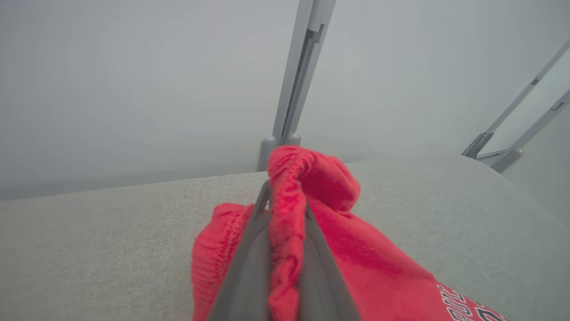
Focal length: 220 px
[request] With the surface at (437, 257) as zero, what's the depth of the surface at (525, 250)?
[reply] about 1.5 inches
[request] What's the depth of the surface at (189, 59) in this frame?
[reply] about 14.2 inches
[request] depth from camera for the surface at (431, 170)
[reply] about 14.9 inches
[request] Any idea how far the surface at (437, 257) is from the surface at (140, 197)?
[reply] about 12.8 inches
[request] Along the viewing direction, how far away is the surface at (389, 172)?
[reply] about 13.7 inches
[request] hey which is further back, the surface at (140, 197) or the surface at (459, 201)
[reply] the surface at (459, 201)
